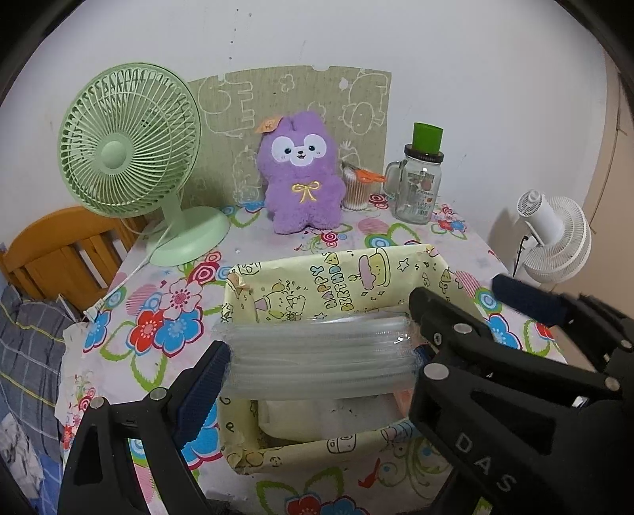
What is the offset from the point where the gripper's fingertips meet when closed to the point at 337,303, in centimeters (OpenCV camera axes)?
(1.8, -0.8, 11.2)

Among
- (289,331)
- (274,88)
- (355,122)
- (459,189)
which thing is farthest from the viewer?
(459,189)

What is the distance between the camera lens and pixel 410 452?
16.8 centimetres

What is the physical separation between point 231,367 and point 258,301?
0.398ft

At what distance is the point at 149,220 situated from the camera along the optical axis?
463 millimetres

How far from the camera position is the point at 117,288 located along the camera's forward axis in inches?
12.20

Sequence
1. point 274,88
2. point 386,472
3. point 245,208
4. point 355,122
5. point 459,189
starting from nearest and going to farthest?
1. point 386,472
2. point 274,88
3. point 355,122
4. point 245,208
5. point 459,189

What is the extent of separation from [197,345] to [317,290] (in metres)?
0.157

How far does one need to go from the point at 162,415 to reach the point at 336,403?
175mm

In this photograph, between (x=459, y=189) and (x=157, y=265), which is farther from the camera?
(x=459, y=189)

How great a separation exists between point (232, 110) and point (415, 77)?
0.371m

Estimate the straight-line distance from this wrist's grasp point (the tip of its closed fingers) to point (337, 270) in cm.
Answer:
9.7

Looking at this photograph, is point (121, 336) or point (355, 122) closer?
point (121, 336)

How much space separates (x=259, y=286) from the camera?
21.2cm

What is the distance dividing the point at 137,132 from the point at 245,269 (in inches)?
8.22

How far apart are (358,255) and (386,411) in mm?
146

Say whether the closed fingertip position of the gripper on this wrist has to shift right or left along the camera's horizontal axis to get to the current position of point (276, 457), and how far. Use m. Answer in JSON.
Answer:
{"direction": "left", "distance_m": 0.021}

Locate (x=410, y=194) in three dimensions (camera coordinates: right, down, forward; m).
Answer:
(0.161, -0.146, 0.392)

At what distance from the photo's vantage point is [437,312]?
98 mm

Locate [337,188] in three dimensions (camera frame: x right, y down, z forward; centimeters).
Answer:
(3.0, -14.8, 38.9)

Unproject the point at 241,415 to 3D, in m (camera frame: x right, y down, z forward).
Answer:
(-0.047, 0.083, 0.123)

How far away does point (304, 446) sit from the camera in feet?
0.336

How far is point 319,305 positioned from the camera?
0.239m

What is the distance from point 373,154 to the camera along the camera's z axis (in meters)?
0.462

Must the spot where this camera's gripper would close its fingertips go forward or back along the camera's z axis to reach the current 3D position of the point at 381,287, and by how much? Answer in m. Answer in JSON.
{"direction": "forward", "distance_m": 0.109}

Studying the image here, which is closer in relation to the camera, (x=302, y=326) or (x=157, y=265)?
(x=302, y=326)

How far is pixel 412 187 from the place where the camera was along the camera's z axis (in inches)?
15.15
